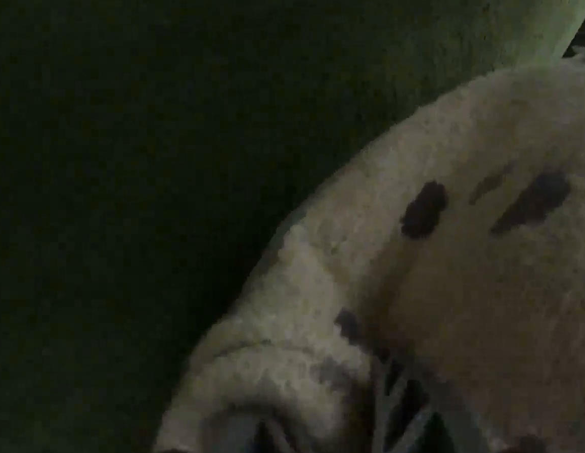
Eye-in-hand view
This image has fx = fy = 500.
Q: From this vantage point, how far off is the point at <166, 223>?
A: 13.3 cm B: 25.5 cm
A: A
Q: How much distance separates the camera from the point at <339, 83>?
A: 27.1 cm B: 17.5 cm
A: B
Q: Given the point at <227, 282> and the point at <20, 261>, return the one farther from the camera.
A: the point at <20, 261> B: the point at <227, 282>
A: B
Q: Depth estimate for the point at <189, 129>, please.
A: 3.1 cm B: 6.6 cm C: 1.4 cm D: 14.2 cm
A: D
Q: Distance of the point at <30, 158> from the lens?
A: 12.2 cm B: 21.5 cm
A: A
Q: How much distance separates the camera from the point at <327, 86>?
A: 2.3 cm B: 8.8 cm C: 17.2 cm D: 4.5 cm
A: C
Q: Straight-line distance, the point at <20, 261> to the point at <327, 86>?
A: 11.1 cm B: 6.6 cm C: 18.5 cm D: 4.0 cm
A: A
